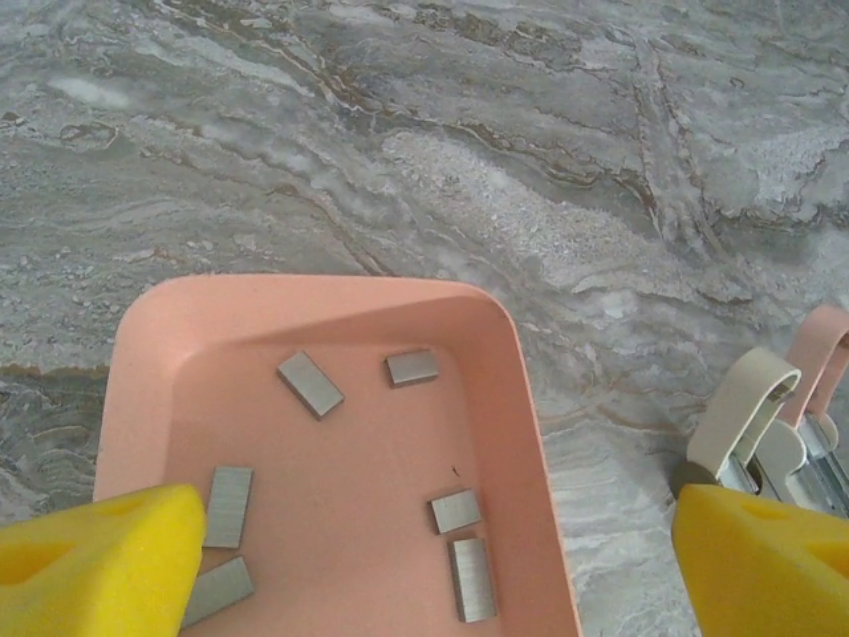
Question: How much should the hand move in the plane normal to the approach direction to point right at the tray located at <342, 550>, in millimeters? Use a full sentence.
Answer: The sideways and vertical offset from the gripper's axis to the tray located at <342, 550> is 33 millimeters to the left and 81 millimeters down.

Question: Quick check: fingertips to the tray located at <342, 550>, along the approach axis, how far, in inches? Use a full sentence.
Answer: The tray located at <342, 550> lies ahead of the gripper tips, along the gripper axis, by 2.4 inches.

